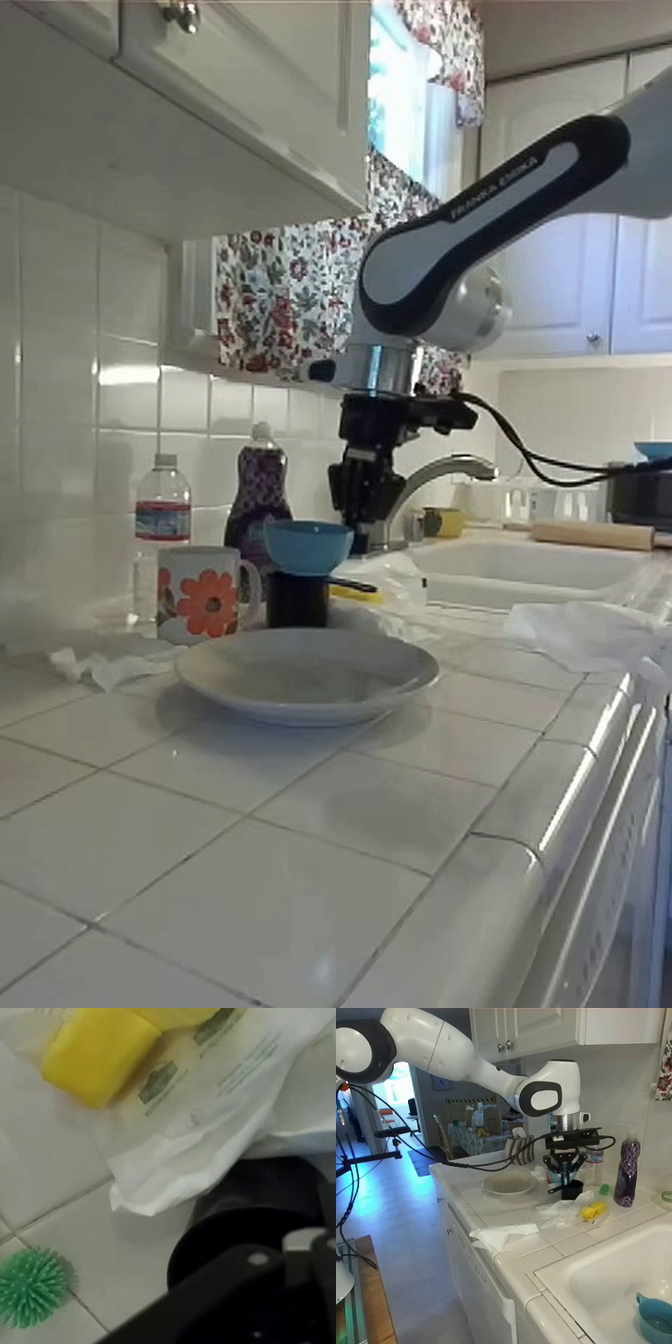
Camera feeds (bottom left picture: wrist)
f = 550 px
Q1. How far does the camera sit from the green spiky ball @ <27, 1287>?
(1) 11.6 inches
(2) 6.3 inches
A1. 1

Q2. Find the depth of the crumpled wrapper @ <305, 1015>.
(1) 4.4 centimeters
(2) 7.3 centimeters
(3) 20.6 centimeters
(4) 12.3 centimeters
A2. 3

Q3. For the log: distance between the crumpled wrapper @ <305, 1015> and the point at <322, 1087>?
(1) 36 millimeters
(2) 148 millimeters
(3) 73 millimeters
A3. 1

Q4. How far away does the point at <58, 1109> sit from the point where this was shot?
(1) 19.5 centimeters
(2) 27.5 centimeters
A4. 2

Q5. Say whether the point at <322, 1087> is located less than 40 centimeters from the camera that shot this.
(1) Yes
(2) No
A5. 1

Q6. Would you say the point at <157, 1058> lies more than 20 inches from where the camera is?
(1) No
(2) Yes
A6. 1

